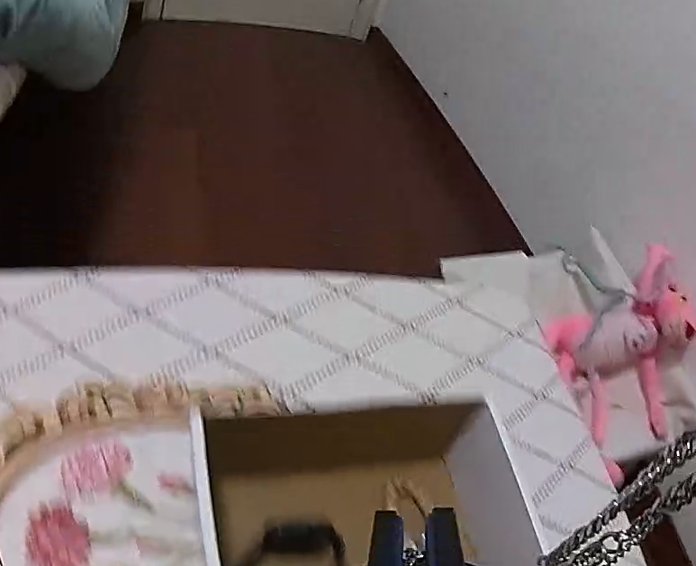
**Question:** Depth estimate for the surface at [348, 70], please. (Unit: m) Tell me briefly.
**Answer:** I'd say 1.95 m.

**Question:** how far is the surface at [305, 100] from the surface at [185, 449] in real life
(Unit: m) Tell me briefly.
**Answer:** Roughly 1.52 m.

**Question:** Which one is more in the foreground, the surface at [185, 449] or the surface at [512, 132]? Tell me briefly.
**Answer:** The surface at [185, 449] is closer to the camera.

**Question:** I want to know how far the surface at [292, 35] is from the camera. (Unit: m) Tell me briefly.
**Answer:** It's about 2.09 m away.

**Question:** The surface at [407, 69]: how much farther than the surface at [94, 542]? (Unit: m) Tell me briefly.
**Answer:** The surface at [407, 69] sits 1.66 m further back.

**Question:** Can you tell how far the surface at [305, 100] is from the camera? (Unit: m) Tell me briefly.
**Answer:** The depth is 1.69 m.

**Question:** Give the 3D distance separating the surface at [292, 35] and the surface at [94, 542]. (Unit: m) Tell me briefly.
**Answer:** I'd say 2.15 m.

